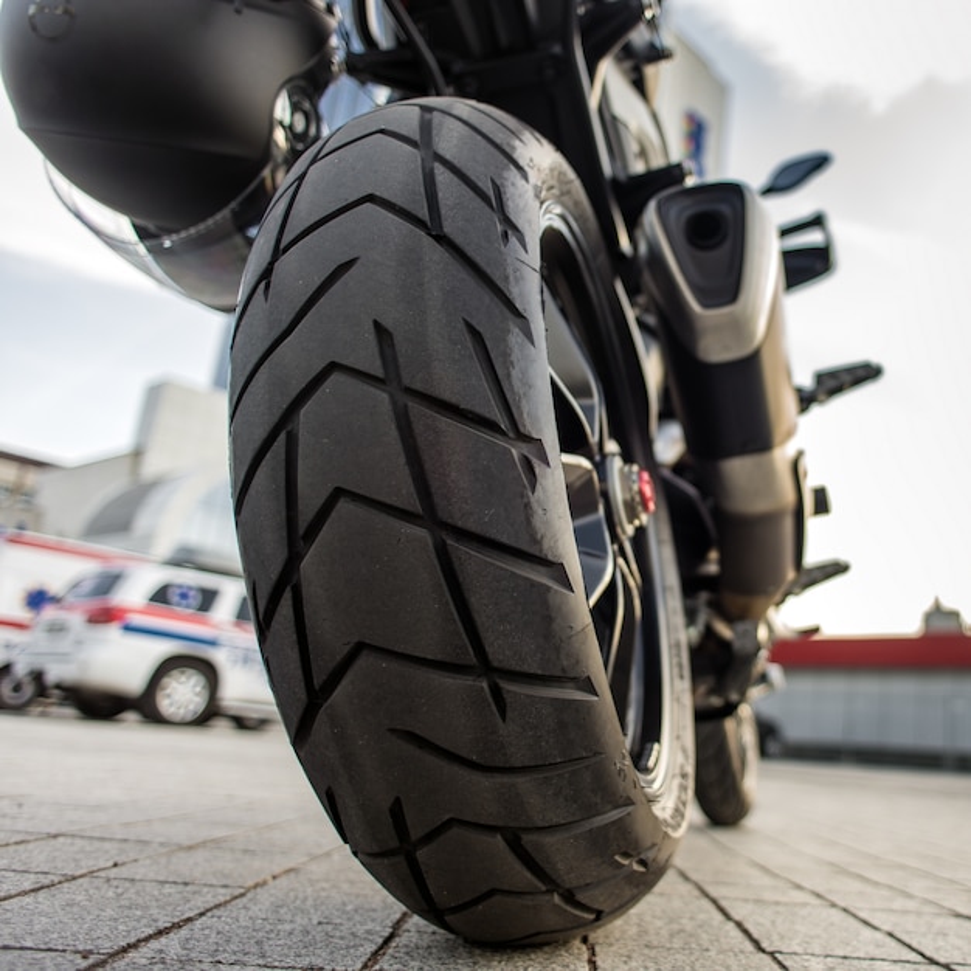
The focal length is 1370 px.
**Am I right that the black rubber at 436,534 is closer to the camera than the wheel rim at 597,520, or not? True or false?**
true

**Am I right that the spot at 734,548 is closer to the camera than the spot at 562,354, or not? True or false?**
false

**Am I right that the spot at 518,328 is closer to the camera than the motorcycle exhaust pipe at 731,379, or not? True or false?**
true

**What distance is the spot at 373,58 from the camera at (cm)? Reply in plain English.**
The camera is 121 cm from the spot at 373,58.

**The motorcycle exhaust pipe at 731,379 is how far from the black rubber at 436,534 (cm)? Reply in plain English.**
That's roughly 46 cm.

